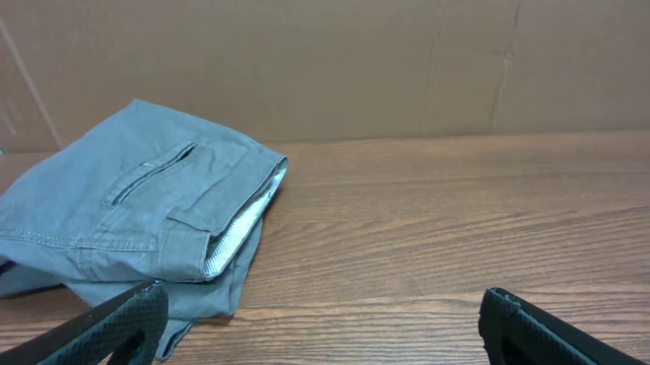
### Distance of the spot at (612, 118) relative to the spot at (241, 342)?
A: 0.813 meters B: 0.400 meters C: 0.570 meters D: 0.280 meters
A

### Distance of the spot at (84, 67) relative to the spot at (96, 81)?
A: 0.025 meters B: 0.052 meters C: 0.107 meters
A

### Distance of the spot at (232, 233) relative to the spot at (206, 60)?
A: 0.872 meters B: 0.217 meters C: 0.549 meters D: 0.345 meters
D

### Measure how much further back the spot at (612, 118) is relative to the spot at (232, 233).
A: 1.245 meters B: 0.810 meters C: 0.528 meters D: 0.343 meters
D

### Let me know the depth of the spot at (241, 342).
A: 0.029 meters B: 0.126 meters C: 0.060 meters D: 0.265 meters
D

